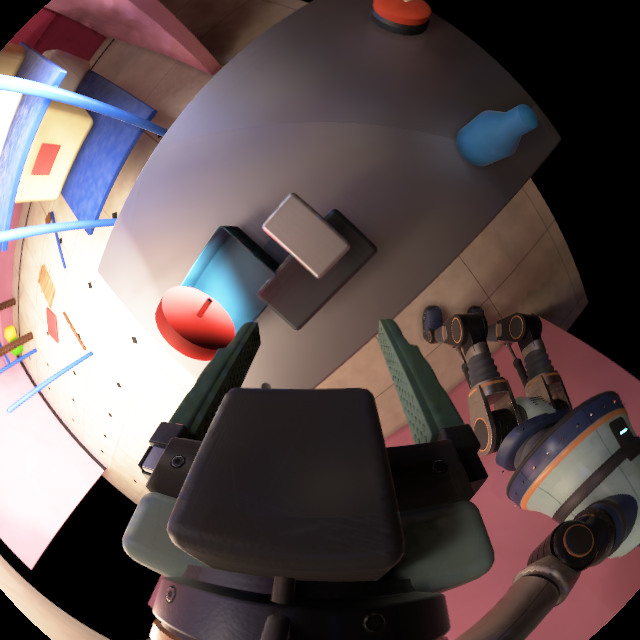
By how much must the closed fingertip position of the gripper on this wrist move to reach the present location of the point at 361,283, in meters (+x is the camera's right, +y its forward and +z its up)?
(0.071, 0.250, 0.070)

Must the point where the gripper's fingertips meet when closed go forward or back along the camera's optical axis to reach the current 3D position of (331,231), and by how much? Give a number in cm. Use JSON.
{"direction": "forward", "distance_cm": 11.3}

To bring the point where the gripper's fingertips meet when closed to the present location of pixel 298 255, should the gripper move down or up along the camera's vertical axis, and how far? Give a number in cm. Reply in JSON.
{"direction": "up", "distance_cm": 8.5}

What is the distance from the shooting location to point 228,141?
0.352 metres

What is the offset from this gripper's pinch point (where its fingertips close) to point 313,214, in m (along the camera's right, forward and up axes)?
(-0.007, 0.109, 0.131)

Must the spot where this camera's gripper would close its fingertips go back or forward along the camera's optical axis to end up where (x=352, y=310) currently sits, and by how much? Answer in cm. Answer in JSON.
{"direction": "forward", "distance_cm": 26.7}

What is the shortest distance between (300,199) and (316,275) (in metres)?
0.095

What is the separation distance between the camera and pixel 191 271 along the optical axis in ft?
1.246

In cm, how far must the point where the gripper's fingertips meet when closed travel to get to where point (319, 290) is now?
20.6

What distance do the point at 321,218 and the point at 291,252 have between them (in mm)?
54

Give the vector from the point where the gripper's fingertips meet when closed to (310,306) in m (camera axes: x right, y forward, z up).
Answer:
(-0.013, 0.209, 0.028)

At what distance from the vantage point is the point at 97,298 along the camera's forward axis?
1387mm

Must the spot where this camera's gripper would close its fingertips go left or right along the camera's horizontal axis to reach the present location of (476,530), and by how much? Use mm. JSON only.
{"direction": "right", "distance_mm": 33}

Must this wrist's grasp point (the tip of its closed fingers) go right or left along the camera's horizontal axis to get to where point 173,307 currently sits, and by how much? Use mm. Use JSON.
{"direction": "left", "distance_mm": 189}

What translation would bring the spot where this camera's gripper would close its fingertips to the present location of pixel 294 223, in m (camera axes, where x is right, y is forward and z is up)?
(-0.029, 0.114, 0.122)

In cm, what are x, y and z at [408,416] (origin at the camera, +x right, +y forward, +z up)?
(3.8, 9.8, -4.1)

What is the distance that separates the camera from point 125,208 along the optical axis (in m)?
0.403

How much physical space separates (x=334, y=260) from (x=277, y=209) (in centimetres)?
9.3

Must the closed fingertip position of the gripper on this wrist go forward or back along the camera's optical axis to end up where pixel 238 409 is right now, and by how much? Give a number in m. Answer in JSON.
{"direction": "back", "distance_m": 0.125}

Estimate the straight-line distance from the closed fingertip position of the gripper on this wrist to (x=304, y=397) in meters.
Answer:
0.122
